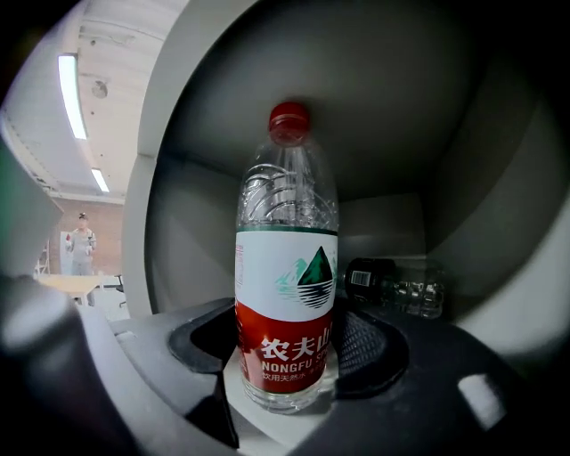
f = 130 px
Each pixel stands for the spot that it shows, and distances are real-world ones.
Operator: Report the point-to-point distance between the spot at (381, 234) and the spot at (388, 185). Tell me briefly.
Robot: About 117 mm apart.
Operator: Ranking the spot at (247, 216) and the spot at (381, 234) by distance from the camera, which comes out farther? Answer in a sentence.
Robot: The spot at (381, 234), it's more distant.
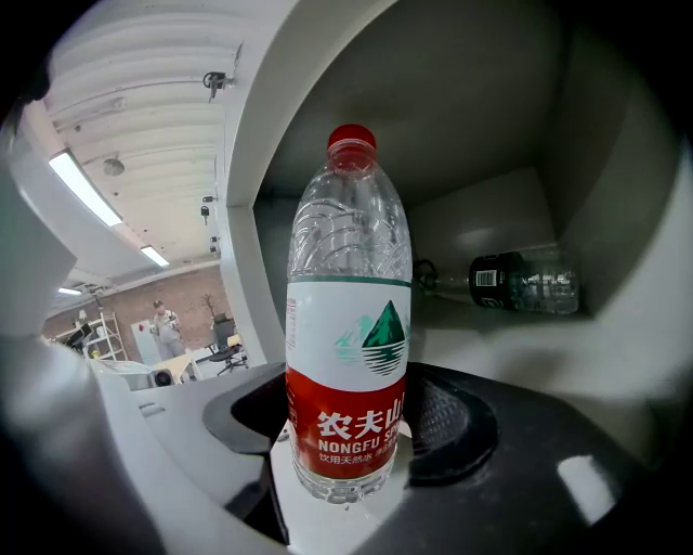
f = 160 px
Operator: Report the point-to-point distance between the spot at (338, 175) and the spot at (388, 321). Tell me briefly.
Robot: About 84 mm apart.
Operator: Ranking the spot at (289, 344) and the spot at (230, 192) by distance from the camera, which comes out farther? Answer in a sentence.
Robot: The spot at (230, 192), it's more distant.
